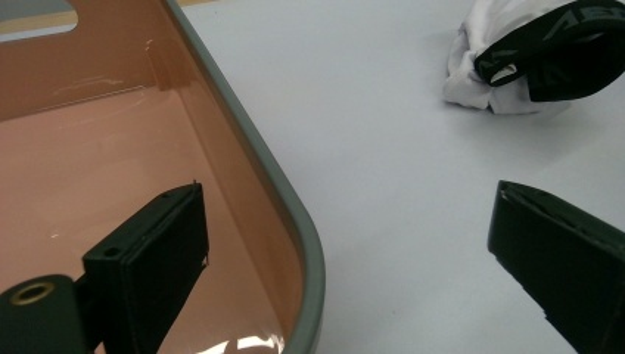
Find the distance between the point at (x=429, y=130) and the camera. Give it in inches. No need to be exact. The depth is 10 in.
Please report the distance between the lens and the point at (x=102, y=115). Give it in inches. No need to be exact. Roughly 9 in from the viewpoint.
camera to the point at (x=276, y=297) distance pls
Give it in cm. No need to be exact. It's roughly 15 cm from the lens.
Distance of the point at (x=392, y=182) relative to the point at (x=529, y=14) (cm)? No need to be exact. Just about 15 cm.
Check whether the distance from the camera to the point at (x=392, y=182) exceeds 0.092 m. yes
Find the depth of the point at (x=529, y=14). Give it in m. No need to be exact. About 0.22 m from the camera.
